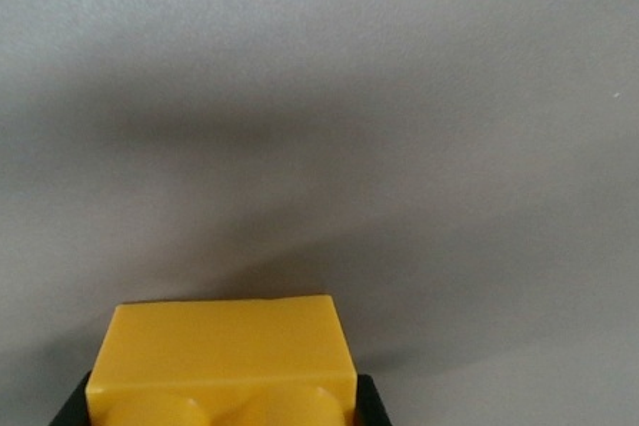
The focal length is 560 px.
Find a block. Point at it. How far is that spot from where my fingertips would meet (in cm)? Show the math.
Where the fingertips would meet: at (229, 397), depth ≈ 16.4 cm
Block: at (220, 360), depth ≈ 13.5 cm
Ahead = object depth - fingertip depth = 13.5 - 16.4 = -2.9 cm
Right of the fingertips ≈ 0.0 cm
Down from the fingertips ≈ -2.0 cm
Total distance = sqrt(ahead^2 + right^2 + down^2) = sqrt((-2.9)^2 + 0.0^2 + (-2.0)^2) = 3.5 cm
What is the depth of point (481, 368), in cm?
17.7
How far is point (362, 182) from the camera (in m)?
0.15
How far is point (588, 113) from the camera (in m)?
0.16
